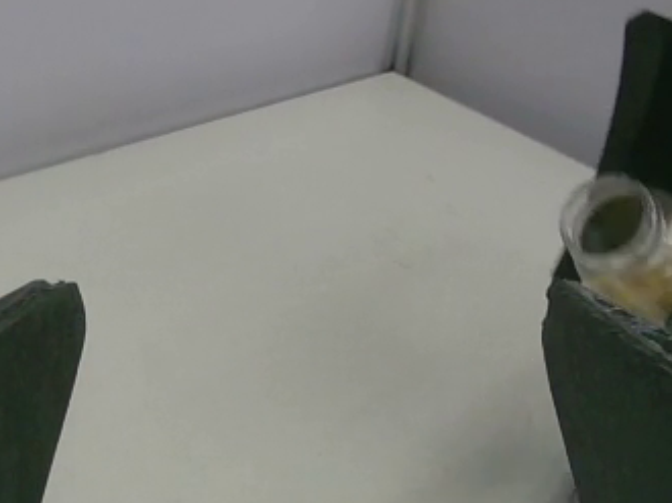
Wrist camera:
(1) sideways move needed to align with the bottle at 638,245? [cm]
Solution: The left/right displacement of the bottle at 638,245 relative to the tool tip is 12.2 cm to the right.
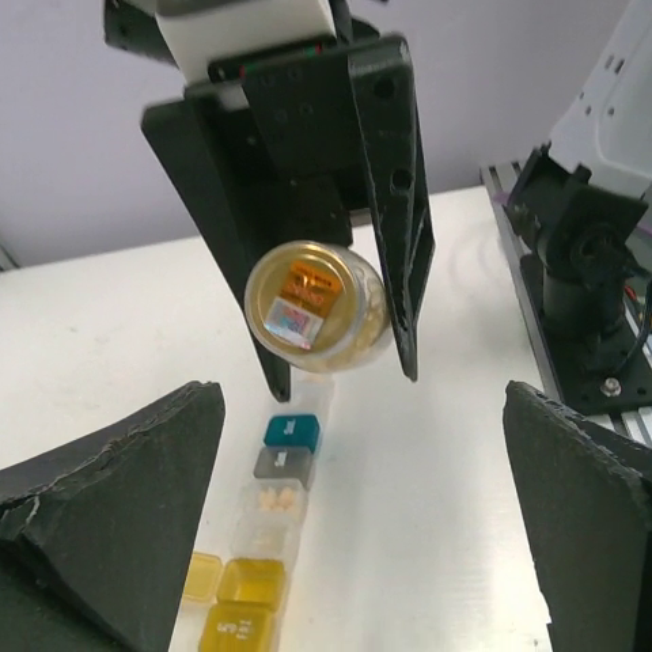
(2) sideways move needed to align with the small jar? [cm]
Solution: The left/right displacement of the small jar relative to the tool tip is 1.5 cm to the left.
